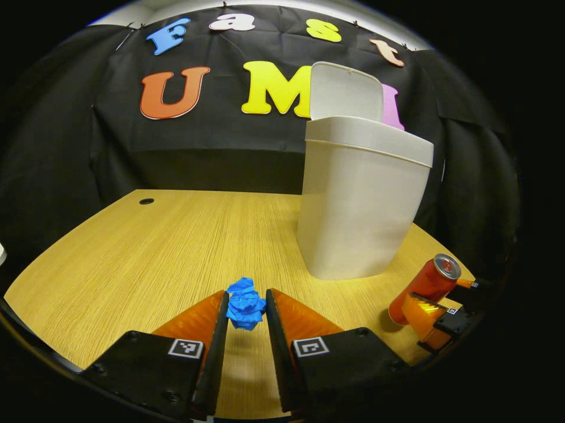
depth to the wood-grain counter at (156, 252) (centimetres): 25.8
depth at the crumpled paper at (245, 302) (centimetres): 12.1
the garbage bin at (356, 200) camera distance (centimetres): 22.1
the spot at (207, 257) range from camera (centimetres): 27.9
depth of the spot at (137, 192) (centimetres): 51.4
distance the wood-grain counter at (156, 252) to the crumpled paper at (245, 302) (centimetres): 23.0
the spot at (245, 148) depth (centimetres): 59.4
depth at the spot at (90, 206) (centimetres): 46.3
